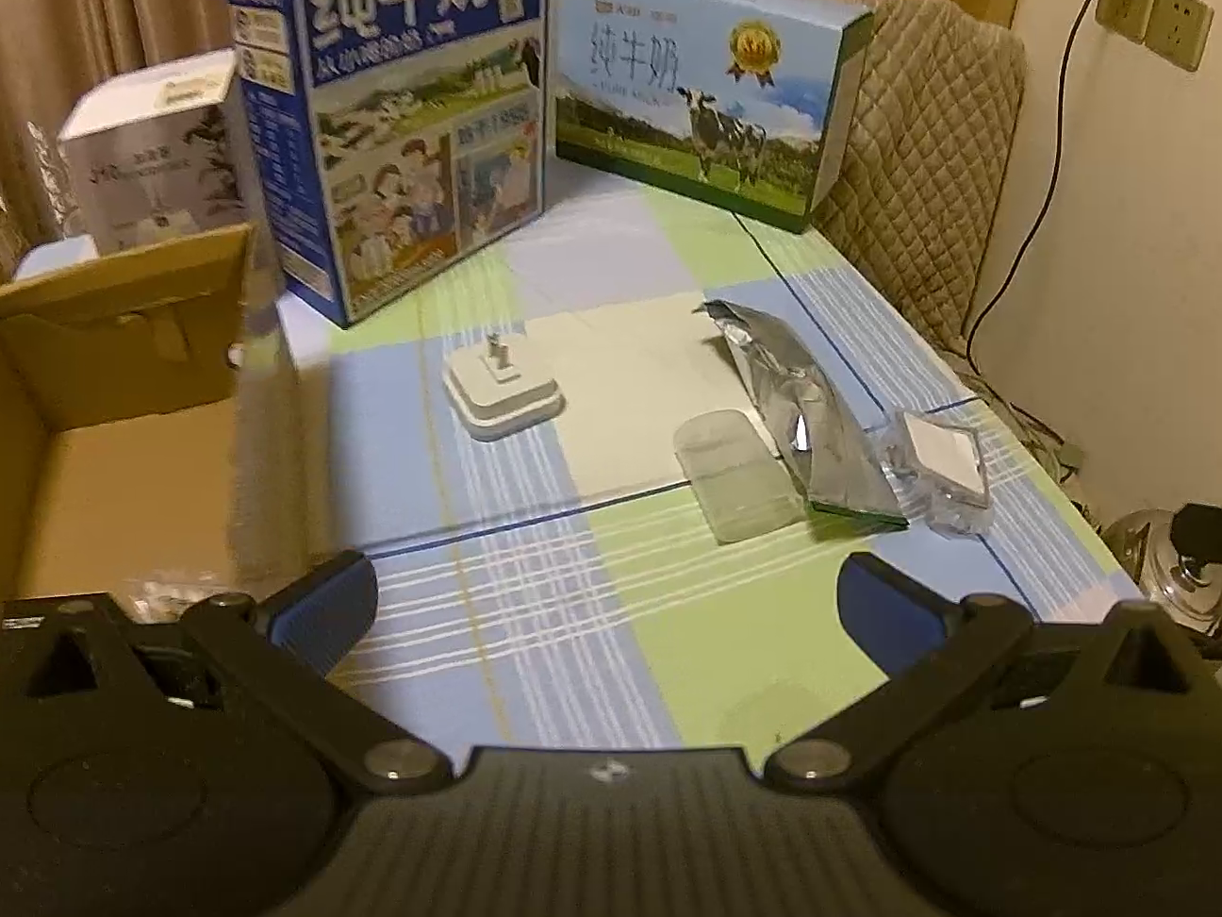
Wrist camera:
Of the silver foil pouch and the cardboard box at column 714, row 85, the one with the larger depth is the cardboard box.
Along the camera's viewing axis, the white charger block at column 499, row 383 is forty-three centimetres out.
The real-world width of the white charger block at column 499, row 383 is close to six centimetres.
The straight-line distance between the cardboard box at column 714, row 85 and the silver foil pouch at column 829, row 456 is thirty-seven centimetres.
